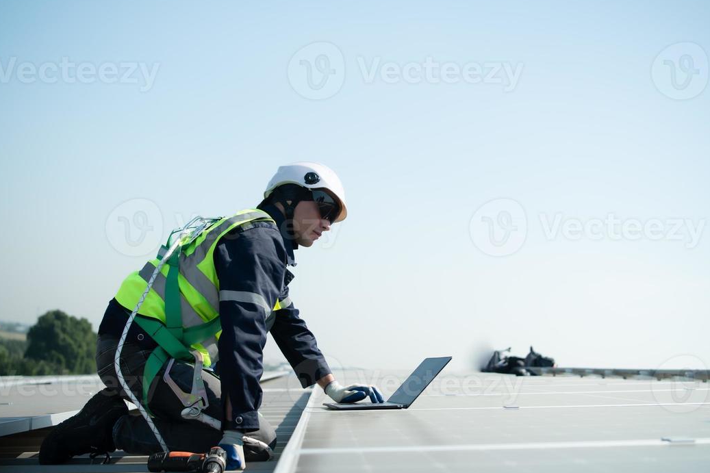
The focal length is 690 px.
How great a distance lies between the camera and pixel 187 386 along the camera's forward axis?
3.62 metres

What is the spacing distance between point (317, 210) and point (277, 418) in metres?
2.27

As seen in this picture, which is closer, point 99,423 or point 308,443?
point 308,443

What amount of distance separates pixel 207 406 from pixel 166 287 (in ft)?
2.28

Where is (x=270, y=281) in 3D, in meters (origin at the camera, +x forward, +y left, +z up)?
(3.76, 0.46, -0.25)

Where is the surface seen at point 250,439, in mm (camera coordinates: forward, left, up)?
(3574, 544, -1058)

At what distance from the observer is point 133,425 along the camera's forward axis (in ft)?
12.5

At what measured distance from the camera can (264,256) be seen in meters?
3.75

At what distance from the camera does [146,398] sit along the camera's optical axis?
366cm

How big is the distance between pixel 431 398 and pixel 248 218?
12.0ft

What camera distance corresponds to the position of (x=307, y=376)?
5.45 meters

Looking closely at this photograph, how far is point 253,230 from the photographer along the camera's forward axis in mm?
3798

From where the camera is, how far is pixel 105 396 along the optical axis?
149 inches

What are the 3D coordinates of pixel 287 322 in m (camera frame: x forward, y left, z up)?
(5.30, 0.52, -0.66)

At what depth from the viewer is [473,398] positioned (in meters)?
6.61

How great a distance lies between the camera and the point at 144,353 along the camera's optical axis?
148 inches

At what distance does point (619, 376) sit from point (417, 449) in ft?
39.6

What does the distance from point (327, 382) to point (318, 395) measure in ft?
5.72

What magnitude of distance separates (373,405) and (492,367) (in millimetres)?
19059

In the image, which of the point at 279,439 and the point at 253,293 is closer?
the point at 253,293

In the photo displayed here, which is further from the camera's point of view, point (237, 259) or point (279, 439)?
point (279, 439)
